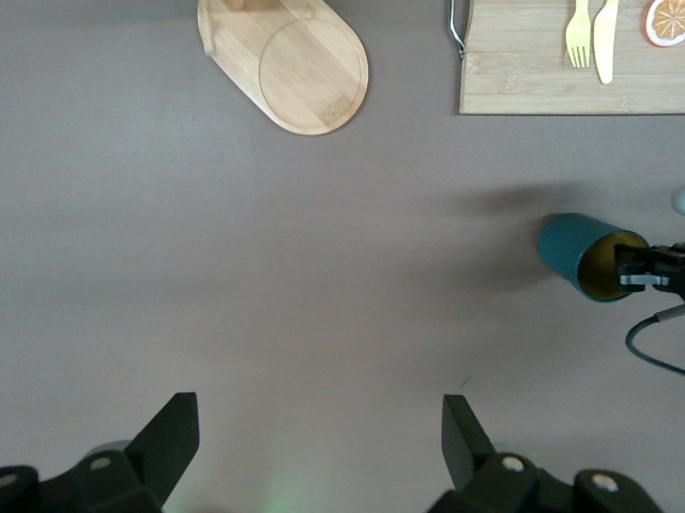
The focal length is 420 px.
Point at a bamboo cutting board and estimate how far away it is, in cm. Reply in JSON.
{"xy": [289, 52], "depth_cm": 47.9}
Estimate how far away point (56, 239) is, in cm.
55.1
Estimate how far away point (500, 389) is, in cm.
58.3
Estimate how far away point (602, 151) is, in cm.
50.2
